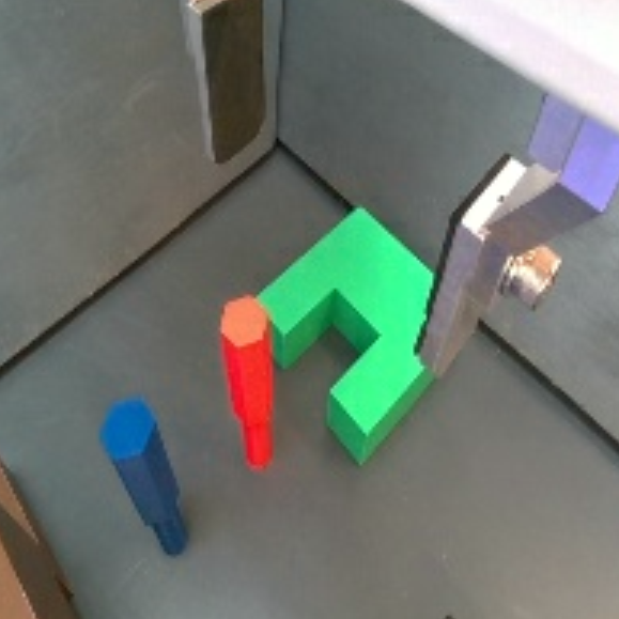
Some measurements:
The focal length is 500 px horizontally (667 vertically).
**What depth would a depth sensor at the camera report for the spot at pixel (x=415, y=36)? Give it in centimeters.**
38 cm

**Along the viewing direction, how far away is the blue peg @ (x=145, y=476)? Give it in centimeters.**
21 cm

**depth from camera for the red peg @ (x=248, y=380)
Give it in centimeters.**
24 cm

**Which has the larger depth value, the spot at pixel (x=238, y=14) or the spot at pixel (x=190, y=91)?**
the spot at pixel (x=190, y=91)

